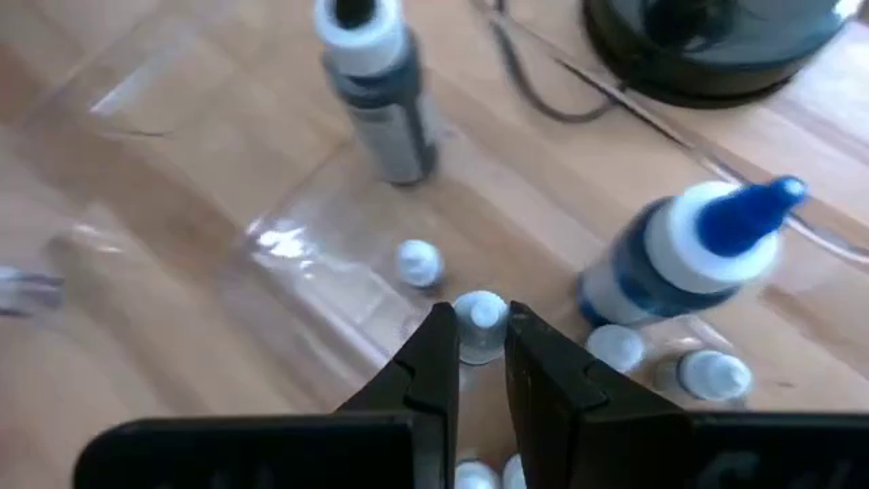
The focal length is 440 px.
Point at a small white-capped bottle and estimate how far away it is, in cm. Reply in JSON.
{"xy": [708, 374], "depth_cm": 16.2}
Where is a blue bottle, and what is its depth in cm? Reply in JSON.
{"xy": [695, 246], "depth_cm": 11.4}
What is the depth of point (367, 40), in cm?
13.8
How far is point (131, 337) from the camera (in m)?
0.219
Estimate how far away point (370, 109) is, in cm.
16.2
